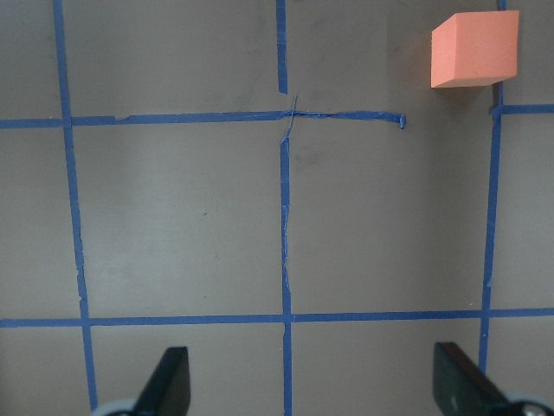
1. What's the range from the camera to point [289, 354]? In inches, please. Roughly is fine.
19 inches
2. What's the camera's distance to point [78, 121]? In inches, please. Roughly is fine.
18 inches
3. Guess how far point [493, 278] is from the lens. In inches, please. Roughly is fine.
19 inches
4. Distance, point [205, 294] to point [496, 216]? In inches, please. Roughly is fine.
14 inches
